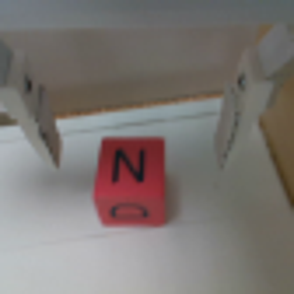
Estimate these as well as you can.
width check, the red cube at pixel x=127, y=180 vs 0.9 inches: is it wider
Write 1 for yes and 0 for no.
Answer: 1
